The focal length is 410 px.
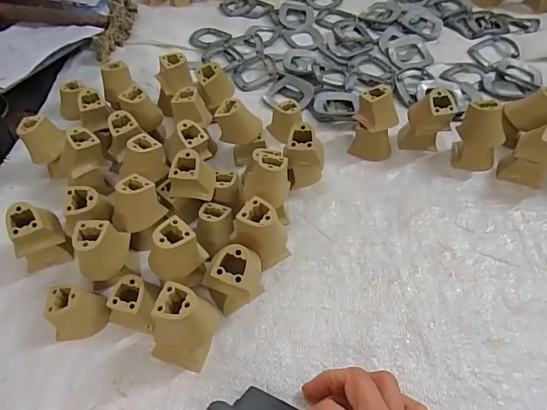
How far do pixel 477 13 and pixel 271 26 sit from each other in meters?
0.33

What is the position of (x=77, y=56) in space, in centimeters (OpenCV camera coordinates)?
(-30.1, -22.7, 60.5)

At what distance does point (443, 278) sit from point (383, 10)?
498mm

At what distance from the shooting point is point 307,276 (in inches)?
15.30

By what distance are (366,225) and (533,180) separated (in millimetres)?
199

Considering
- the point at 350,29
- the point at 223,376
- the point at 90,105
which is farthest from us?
the point at 350,29

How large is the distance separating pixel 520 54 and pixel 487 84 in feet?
0.30

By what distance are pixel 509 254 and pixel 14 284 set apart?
0.47 meters

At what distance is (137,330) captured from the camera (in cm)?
35.4

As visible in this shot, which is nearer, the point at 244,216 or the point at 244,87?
the point at 244,216

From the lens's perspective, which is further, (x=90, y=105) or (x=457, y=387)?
(x=90, y=105)

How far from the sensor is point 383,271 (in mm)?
394

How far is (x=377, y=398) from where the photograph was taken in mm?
285

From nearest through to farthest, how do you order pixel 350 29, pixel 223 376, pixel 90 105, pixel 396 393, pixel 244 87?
pixel 396 393 < pixel 223 376 < pixel 90 105 < pixel 244 87 < pixel 350 29

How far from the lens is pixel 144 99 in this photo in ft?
1.49

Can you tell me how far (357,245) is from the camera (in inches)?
16.23

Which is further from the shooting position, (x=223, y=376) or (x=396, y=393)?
(x=223, y=376)

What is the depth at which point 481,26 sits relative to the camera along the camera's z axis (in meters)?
0.67

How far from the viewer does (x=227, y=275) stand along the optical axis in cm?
31.6

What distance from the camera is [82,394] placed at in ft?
1.02

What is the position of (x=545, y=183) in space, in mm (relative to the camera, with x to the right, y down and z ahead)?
(292, -23, 463)

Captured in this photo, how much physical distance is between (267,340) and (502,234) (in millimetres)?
258

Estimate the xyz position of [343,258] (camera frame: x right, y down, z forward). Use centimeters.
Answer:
(6.7, 5.2, 40.2)
